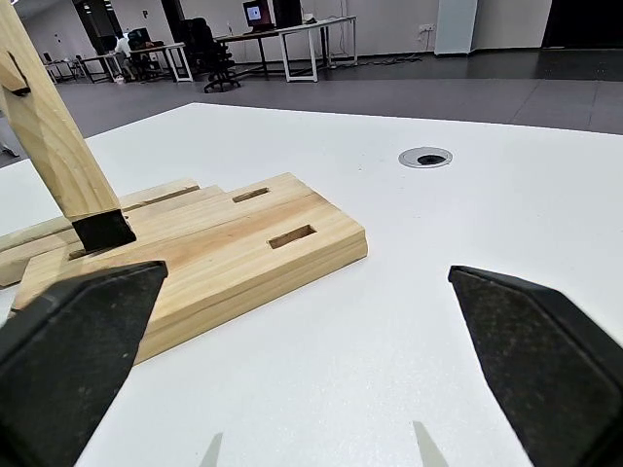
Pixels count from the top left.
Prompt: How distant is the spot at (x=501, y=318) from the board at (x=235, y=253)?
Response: 16.8 centimeters

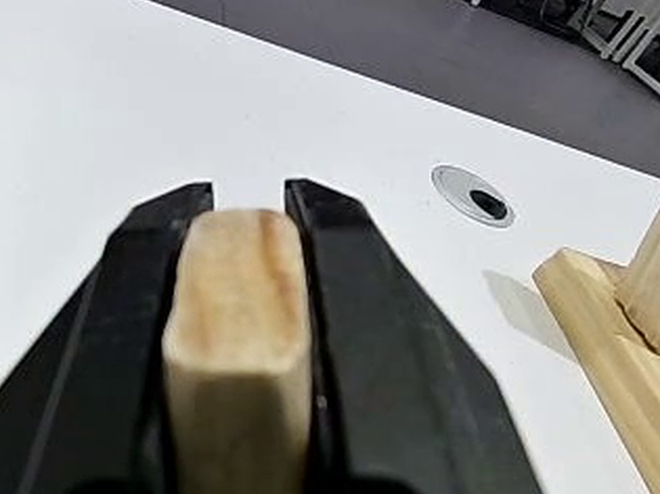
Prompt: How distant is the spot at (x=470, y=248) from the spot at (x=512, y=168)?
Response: 15.4 centimeters

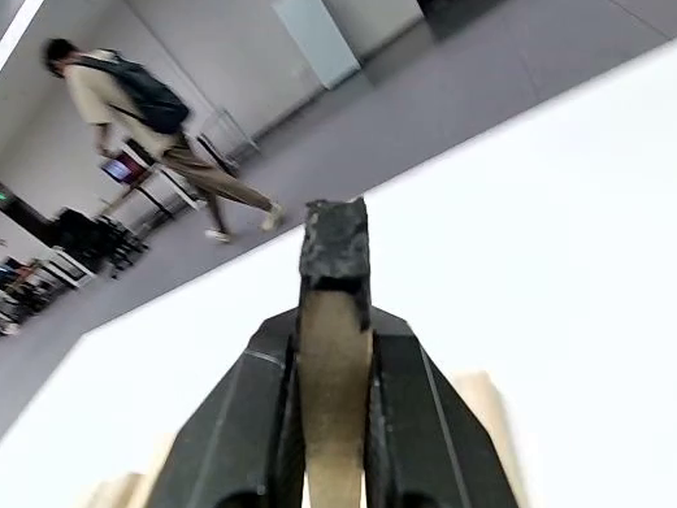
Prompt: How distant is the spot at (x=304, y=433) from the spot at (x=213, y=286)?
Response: 51.9 centimeters

